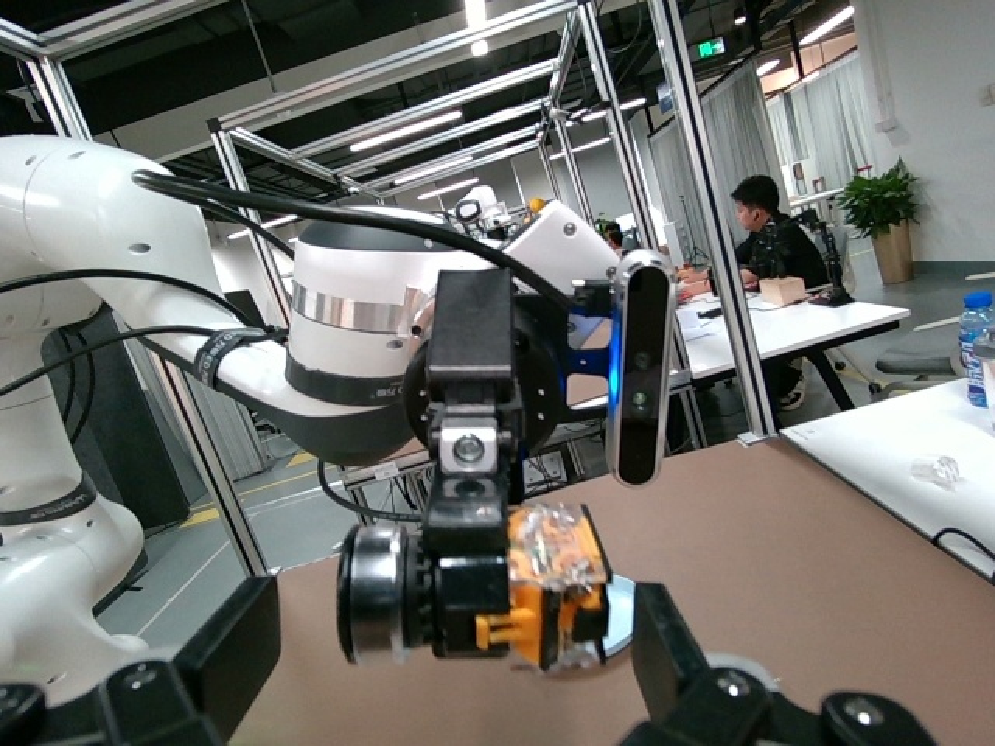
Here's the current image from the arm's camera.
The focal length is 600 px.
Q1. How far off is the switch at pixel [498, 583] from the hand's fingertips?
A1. 0.03 m

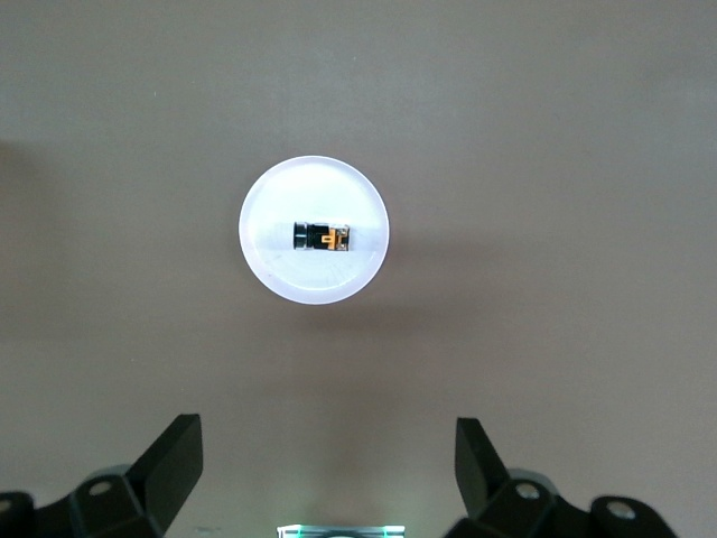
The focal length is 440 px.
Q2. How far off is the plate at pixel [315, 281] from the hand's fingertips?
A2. 0.41 m

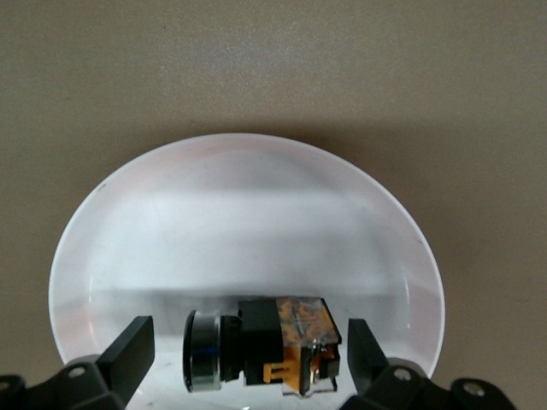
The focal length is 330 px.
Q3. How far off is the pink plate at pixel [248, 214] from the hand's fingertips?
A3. 0.06 m

